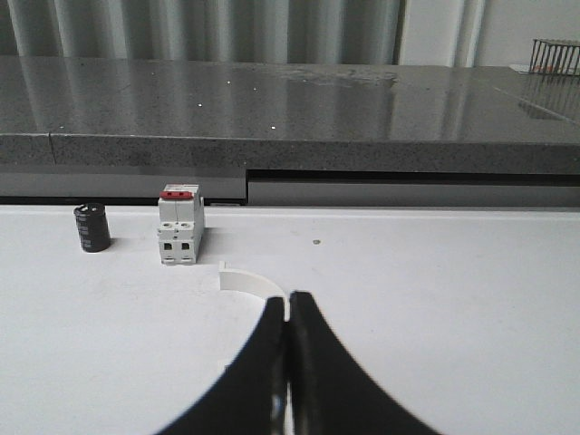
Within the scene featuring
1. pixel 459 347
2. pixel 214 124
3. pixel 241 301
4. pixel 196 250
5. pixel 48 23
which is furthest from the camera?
pixel 48 23

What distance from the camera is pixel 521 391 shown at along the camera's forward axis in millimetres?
329

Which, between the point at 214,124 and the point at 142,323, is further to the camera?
the point at 214,124

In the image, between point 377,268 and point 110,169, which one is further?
point 110,169

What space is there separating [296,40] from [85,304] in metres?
0.786

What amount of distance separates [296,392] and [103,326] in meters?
0.335

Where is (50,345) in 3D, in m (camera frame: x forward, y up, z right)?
(0.359, -0.111, -0.189)

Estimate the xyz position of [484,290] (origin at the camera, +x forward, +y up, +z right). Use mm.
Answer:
(440, -82, 193)

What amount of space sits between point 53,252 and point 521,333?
0.464 metres

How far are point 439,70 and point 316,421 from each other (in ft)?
3.469

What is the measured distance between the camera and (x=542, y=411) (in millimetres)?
314

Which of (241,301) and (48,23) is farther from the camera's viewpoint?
(48,23)

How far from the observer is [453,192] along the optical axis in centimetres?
59.8

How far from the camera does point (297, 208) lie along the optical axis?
59.2 centimetres

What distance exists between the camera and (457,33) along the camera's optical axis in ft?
3.342

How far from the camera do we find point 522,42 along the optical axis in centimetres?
105.1

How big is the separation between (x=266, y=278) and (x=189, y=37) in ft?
2.528

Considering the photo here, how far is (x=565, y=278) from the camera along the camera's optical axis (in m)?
0.463

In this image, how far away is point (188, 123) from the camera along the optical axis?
582mm

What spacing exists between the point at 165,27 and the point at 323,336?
1.036m

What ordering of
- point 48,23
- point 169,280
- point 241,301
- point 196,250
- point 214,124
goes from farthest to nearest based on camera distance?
point 48,23, point 214,124, point 196,250, point 169,280, point 241,301

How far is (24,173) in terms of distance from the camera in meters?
0.572

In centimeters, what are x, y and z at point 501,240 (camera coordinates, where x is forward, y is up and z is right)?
(52.9, -4.0, 25.2)
